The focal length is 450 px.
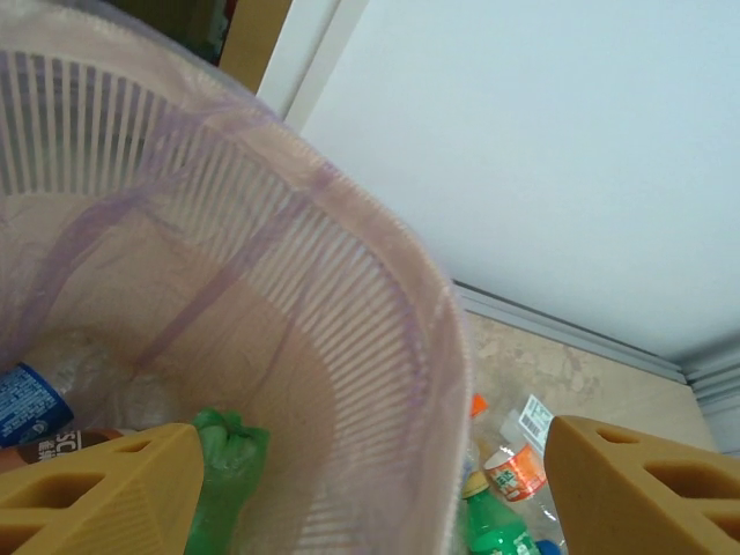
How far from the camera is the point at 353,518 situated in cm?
18.2

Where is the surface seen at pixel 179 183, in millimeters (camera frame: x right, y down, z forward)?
(-96, -47, 232)

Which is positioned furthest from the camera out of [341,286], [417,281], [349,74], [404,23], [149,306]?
[349,74]

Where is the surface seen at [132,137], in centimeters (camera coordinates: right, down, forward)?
(-11.3, -6.7, 21.7)

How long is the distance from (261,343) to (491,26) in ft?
1.225

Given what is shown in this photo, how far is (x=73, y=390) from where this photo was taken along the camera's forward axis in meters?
0.331

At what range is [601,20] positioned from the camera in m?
0.427

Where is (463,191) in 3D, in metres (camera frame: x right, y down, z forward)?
(0.132, -0.112, 0.609)

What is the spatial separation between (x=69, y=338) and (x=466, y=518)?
40.1 centimetres

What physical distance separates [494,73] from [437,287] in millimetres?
368

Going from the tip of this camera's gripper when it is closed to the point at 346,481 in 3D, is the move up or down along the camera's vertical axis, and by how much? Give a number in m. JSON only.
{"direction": "down", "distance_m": 0.061}

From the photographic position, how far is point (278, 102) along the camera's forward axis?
51.3 cm

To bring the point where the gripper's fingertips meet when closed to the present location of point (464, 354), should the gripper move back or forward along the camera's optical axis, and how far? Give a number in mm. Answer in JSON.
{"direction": "forward", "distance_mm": 90}

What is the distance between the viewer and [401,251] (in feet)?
0.678

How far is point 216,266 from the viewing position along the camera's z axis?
0.268m

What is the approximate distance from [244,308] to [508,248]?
0.512m

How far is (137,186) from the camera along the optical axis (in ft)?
0.773

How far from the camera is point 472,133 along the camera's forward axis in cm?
53.6

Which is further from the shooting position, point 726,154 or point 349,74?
point 726,154

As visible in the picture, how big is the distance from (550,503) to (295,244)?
50.2 cm

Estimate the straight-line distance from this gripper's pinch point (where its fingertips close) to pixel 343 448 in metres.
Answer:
0.145

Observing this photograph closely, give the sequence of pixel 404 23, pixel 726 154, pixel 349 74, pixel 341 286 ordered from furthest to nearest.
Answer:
pixel 726 154 → pixel 349 74 → pixel 404 23 → pixel 341 286

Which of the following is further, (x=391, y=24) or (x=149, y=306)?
(x=391, y=24)

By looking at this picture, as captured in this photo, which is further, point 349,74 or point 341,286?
point 349,74

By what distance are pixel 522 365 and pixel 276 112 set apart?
0.482 metres

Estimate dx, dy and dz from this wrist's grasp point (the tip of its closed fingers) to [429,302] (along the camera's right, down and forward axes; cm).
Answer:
(2.8, -2.2, 10.7)

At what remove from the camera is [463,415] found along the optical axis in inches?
6.67
